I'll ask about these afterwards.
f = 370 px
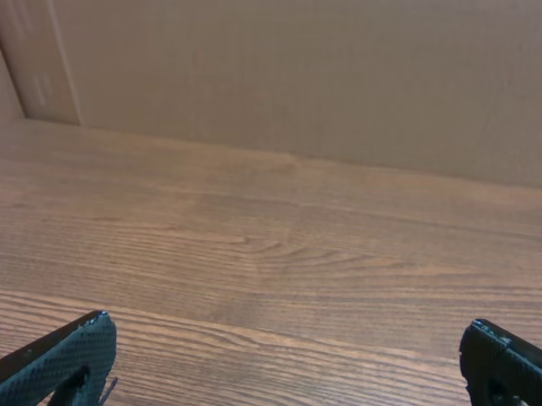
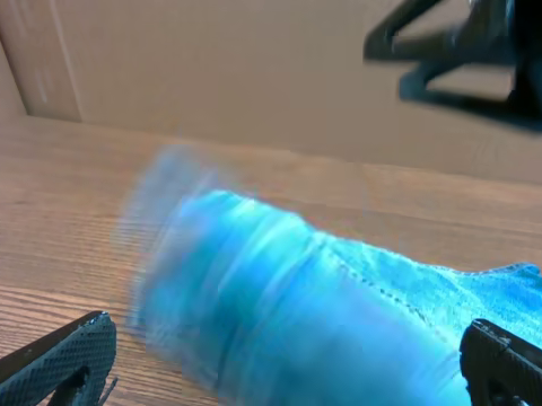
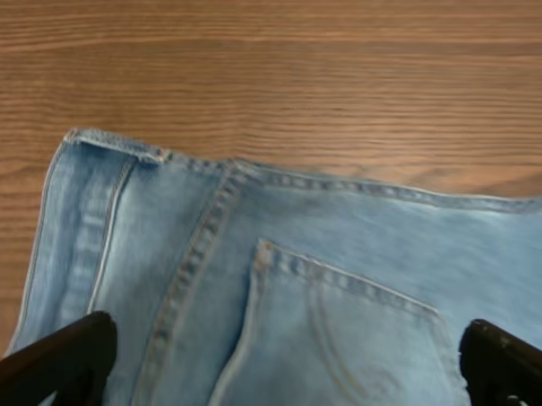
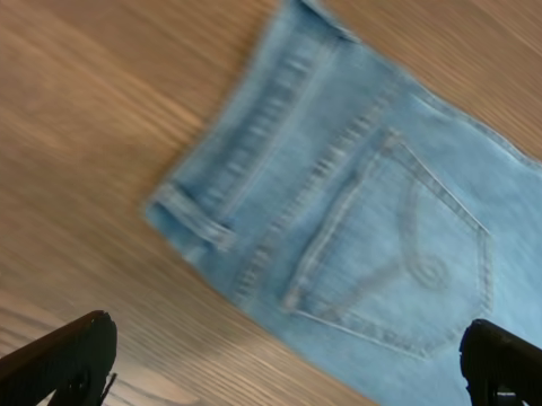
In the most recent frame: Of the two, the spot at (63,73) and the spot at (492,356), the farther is the spot at (63,73).
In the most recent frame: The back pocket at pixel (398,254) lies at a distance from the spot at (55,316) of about 24.2 centimeters.
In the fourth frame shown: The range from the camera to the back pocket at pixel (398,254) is 27.5 centimeters.
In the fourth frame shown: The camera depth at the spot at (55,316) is 24.6 centimeters.
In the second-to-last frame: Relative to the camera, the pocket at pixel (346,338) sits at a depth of 22.1 centimeters.
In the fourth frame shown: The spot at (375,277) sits 27.2 centimeters from the camera.
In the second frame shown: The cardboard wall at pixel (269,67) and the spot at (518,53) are 44.9 centimeters apart.
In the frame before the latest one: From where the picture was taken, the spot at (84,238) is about 22.9 centimeters away.
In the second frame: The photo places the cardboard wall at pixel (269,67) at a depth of 53.8 centimeters.
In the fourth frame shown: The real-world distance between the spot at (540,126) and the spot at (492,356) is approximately 29.8 centimeters.
